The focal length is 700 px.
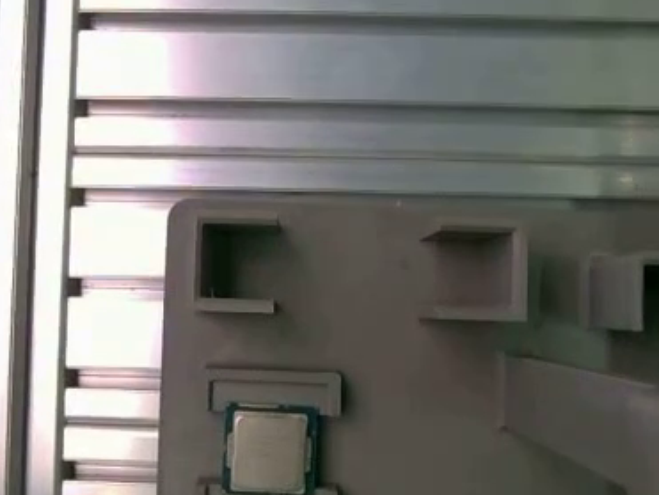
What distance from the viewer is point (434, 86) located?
31.7 centimetres

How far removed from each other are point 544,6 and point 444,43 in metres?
0.047

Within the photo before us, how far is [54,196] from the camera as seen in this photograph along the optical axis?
301mm

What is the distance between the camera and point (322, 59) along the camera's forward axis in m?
0.315

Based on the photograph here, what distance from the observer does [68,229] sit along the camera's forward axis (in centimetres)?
30.3

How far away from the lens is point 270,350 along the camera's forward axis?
29.6 centimetres

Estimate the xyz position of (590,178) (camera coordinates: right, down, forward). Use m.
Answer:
(0.113, -0.030, 0.319)

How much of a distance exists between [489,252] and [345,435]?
9.7cm

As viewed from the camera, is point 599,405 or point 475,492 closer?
point 599,405

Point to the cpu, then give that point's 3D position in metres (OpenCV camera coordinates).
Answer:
(267,453), at (-0.025, 0.083, 0.280)

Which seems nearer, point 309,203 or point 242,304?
point 242,304

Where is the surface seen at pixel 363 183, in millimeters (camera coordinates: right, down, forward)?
(14, -28, 312)

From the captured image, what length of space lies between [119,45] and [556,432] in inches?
9.39

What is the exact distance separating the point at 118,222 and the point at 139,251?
0.016m

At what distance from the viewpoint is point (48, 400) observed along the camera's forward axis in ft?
0.968

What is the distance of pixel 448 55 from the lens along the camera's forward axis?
31.9cm

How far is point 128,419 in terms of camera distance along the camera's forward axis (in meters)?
0.298

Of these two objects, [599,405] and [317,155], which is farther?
[317,155]
